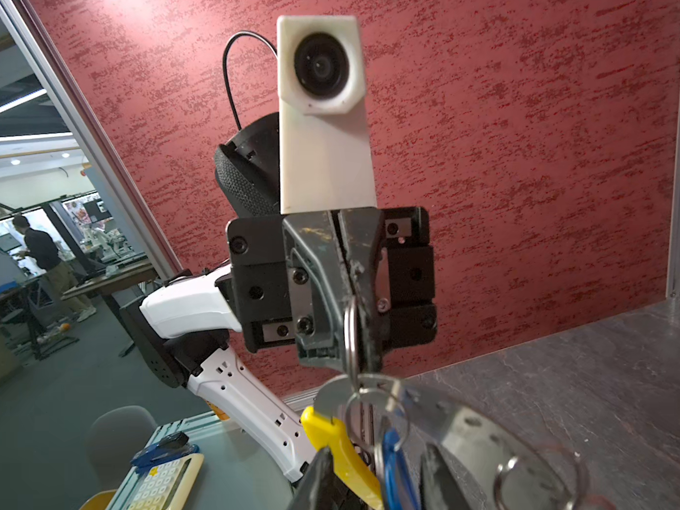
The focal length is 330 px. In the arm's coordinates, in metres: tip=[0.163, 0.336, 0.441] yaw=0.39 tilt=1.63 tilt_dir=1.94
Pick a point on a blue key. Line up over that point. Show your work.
Blue key: pixel (398, 496)
Where the gripper would land: below the picture
Gap right in the picture ≈ 0.010 m
Gap up in the picture ≈ -0.016 m (measured in the arm's xy plane; from this camera angle, the point appears above the landing spot)
Picture right, in the arm's axes = (cos(yaw), sin(yaw)) = (cos(0.39), sin(0.39)) = (0.925, 0.380)
Picture up, in the arm's axes = (-sin(yaw), cos(yaw)) = (-0.380, 0.925)
Move = gap right × picture right + gap up × picture up = 0.010 × (0.925, 0.380) + (-0.016) × (-0.380, 0.925) = (0.015, -0.011) m
Goal = tip + move = (0.163, 0.336) + (0.015, -0.011) = (0.178, 0.325) m
Length of the move = √(0.015² + (-0.011)²) = 0.019 m
Lined up before moving (within 0.02 m)? 0.019 < 0.02, so yes
